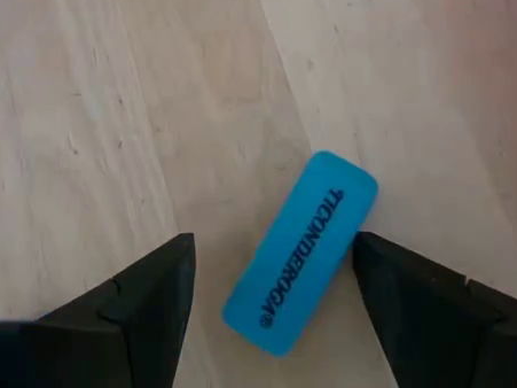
A gripper closing on the light-blue eraser block at pixel column 272, row 305 needs an opening of about 0.020 m.
The longest side of the light-blue eraser block at pixel column 272, row 305 is approximately 0.053 m.
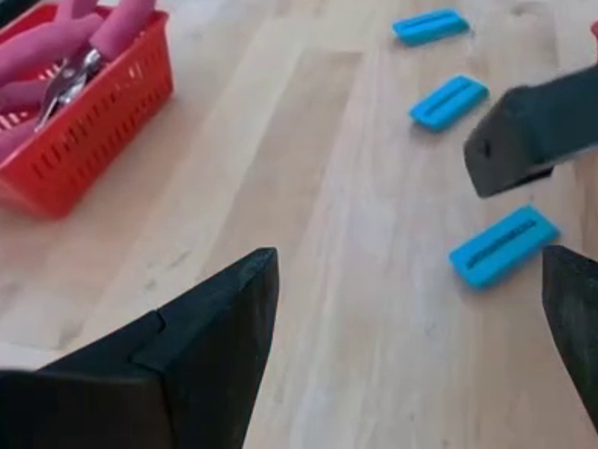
A gripper closing on the blue eraser at pixel column 503, row 247 needs an opening of about 0.021 m.
